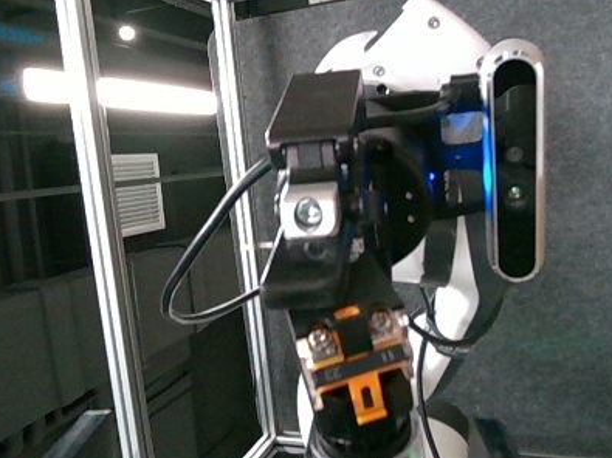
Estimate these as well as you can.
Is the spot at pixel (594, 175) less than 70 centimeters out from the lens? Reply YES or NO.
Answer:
NO
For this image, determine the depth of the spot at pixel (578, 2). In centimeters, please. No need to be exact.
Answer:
Around 124 centimeters.
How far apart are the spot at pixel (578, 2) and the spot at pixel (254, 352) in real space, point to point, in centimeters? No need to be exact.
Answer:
117 centimeters or so.
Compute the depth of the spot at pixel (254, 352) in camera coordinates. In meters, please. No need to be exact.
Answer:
It's about 1.65 meters away.
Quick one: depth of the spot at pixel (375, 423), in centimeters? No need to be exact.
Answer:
Somewhere near 17 centimeters.
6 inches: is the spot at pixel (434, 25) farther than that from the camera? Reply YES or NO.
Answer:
YES
